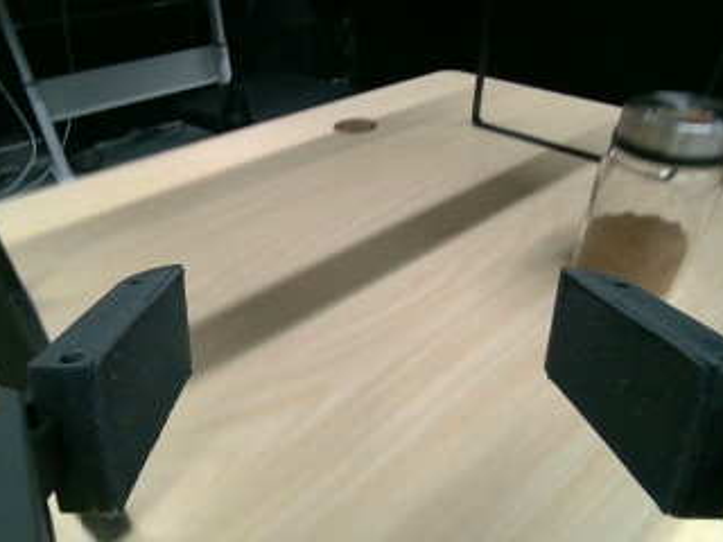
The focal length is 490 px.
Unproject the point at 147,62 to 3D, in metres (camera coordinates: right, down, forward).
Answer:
(-0.782, -0.766, 1.723)

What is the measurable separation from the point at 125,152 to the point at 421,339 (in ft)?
6.884

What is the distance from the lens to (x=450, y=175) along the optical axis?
1.198ft

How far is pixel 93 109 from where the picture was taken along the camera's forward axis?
169.3 cm

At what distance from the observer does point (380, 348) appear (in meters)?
0.222

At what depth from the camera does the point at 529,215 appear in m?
0.315

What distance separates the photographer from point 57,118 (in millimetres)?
1644

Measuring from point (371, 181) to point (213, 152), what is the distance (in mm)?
145

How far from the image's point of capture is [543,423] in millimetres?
190

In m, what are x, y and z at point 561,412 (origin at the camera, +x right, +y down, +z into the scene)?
(0.077, 0.054, 0.195)

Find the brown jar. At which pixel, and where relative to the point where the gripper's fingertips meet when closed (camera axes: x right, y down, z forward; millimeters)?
(663, 193), offset (120, -38, 95)

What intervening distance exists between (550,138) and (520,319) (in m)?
0.227

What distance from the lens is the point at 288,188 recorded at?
0.349 m

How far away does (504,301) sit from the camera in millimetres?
248

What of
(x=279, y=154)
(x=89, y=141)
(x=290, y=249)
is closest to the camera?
(x=290, y=249)

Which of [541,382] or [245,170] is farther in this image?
[245,170]

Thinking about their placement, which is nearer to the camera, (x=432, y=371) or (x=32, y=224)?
(x=432, y=371)

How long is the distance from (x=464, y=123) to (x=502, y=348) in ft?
0.943
